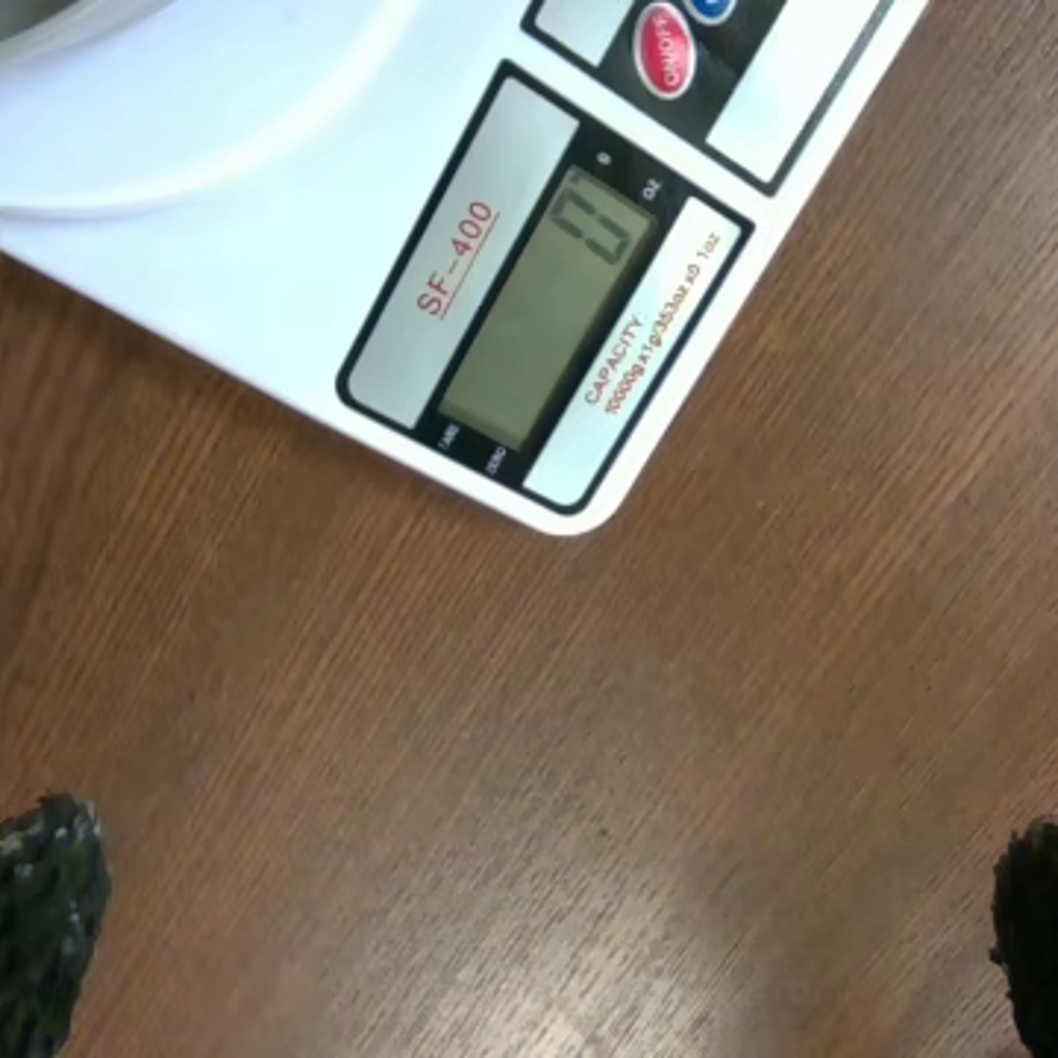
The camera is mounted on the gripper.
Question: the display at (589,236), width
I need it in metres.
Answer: My estimate is 0.018 m.

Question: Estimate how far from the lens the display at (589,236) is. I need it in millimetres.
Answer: Its depth is about 179 mm.

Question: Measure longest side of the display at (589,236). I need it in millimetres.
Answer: 51 mm, roughly.

